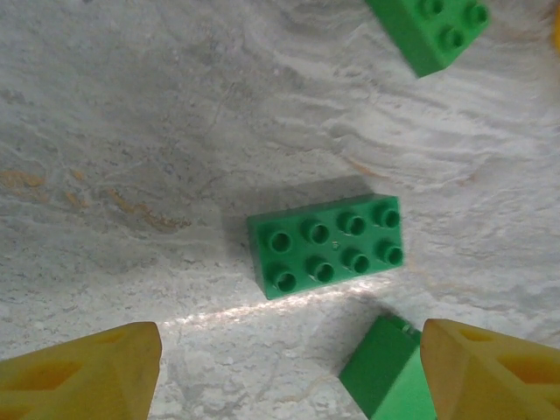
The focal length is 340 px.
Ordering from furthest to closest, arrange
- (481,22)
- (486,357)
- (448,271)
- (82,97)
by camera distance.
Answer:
1. (448,271)
2. (481,22)
3. (82,97)
4. (486,357)

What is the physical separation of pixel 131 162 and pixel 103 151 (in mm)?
11

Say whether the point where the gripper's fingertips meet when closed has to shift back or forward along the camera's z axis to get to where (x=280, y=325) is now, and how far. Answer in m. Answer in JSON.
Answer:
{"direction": "forward", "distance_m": 0.067}

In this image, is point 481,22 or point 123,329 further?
point 481,22

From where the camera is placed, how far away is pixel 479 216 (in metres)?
0.184

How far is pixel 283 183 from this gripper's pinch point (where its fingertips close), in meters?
0.075

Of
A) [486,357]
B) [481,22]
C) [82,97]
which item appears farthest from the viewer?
[481,22]

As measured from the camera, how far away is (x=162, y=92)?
133 mm

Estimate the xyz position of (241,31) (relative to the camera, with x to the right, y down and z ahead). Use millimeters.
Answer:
(-18, -72, 138)

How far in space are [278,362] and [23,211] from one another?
12.3cm

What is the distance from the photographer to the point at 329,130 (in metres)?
0.154

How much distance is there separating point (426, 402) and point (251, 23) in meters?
0.176

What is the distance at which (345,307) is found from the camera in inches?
6.62

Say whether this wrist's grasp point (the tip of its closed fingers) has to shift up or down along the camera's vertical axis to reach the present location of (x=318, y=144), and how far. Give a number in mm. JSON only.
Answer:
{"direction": "up", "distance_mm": 64}

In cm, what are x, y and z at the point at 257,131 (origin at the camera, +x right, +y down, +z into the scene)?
(-1.1, -3.3, 14.5)

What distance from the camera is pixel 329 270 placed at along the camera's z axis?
0.140 meters

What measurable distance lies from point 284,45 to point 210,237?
0.285ft

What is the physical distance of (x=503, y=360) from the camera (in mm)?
68

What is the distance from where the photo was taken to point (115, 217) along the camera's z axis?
134 millimetres

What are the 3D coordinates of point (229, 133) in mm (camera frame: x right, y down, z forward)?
(-23, -32, 142)

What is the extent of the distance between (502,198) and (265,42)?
15.0 cm

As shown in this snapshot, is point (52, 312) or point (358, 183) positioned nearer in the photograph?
point (52, 312)

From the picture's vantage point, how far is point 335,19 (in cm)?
14.8

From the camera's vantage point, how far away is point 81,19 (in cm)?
12.2

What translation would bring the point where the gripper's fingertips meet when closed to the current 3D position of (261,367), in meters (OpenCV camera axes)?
(-0.012, 0.038, 0.067)

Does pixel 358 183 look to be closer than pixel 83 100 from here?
No
